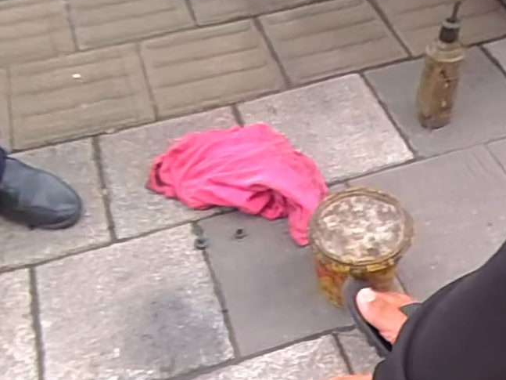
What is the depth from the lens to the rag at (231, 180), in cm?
95.8
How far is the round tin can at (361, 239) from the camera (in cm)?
81.4
